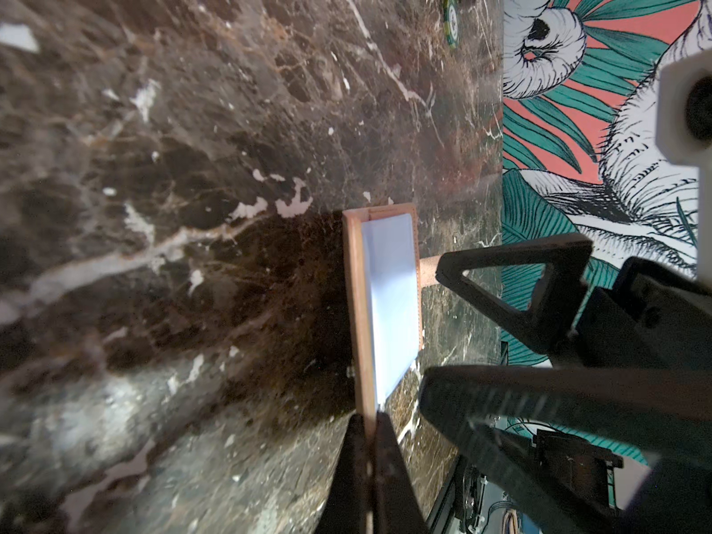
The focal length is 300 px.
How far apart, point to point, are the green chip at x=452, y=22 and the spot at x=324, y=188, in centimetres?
25.7 cm
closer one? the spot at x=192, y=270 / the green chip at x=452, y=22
the spot at x=192, y=270
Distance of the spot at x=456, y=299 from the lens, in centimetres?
32.7 cm
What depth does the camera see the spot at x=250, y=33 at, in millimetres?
105 mm
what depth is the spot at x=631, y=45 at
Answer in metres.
0.502 m
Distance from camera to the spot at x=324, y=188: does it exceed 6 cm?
yes
